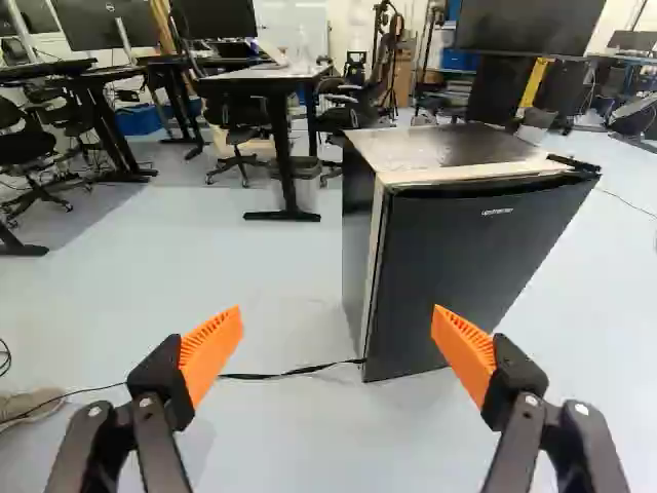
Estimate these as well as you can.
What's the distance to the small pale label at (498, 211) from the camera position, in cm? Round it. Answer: 49 cm
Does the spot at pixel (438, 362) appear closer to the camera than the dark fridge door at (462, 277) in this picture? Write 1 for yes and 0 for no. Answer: 0
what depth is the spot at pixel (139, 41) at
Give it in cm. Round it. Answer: 176 cm
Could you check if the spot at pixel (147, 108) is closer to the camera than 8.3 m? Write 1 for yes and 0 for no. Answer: 1
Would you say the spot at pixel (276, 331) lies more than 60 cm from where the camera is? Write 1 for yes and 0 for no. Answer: 1
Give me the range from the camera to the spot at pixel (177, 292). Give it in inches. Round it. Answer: 50 in
